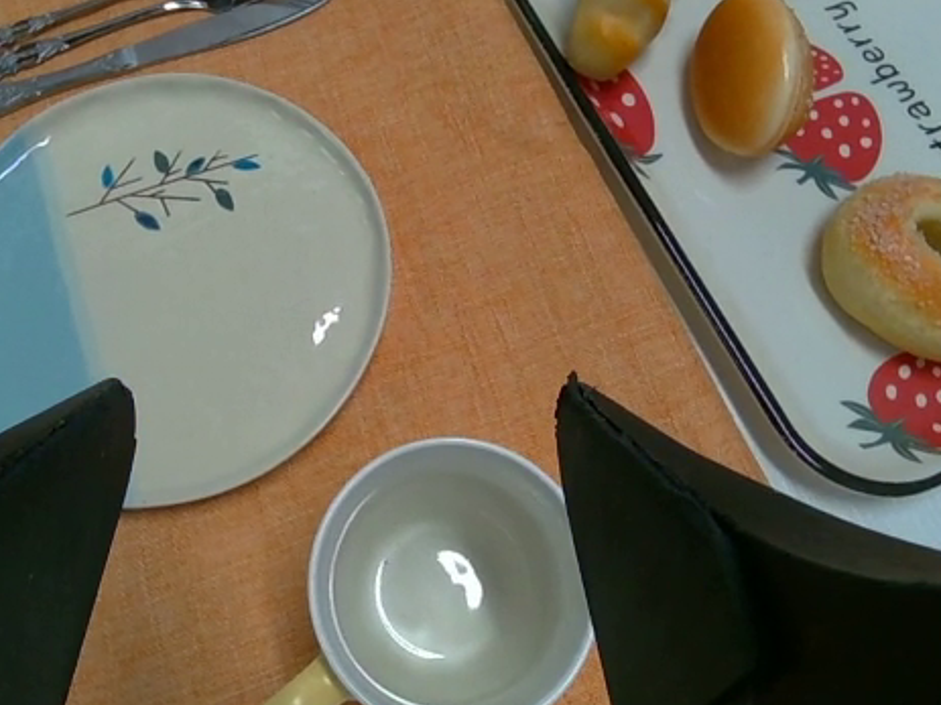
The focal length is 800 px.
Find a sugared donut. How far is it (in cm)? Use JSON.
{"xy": [921, 254], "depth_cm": 33.1}
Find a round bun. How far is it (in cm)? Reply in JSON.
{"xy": [750, 61], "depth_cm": 36.2}
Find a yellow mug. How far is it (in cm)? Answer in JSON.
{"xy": [448, 600], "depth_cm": 30.5}
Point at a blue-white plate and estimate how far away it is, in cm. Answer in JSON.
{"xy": [177, 238], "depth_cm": 36.7}
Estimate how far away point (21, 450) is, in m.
0.10
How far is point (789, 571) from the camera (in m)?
0.07
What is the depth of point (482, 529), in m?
0.29
